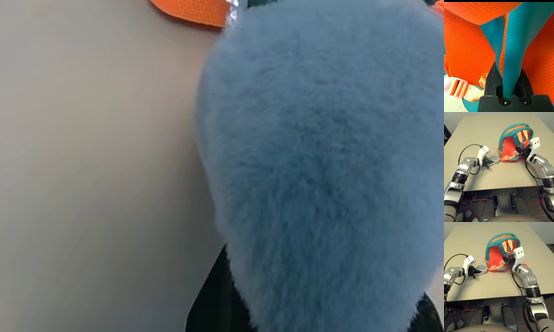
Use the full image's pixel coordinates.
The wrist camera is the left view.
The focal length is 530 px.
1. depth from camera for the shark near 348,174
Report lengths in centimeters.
approx. 7.6 cm
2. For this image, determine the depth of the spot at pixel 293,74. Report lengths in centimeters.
approx. 8.3 cm
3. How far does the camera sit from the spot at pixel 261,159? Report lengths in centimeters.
approx. 7.9 cm
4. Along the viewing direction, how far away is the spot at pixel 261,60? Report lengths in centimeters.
approx. 8.7 cm
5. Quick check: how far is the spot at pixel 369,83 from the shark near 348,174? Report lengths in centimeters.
approx. 1.5 cm
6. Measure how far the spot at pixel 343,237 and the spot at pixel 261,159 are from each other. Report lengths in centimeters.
approx. 1.7 cm
